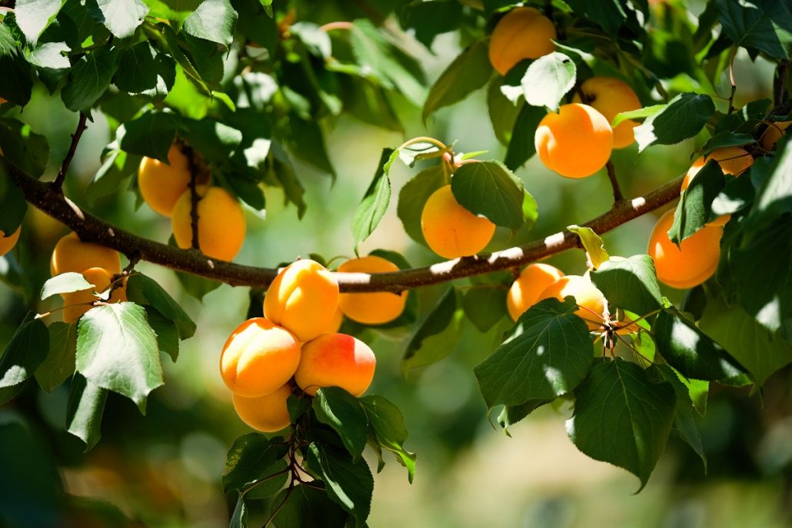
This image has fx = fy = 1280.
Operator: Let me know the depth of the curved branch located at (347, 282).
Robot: ~82.0 centimetres.
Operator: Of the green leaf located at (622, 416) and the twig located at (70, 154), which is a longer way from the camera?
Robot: The twig.
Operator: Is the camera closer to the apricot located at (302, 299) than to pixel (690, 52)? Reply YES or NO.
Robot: YES.
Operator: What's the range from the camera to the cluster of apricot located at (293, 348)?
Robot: ~75.2 centimetres.
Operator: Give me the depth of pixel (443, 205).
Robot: ~81.3 centimetres.
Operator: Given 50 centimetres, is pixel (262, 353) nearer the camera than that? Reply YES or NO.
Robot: NO.
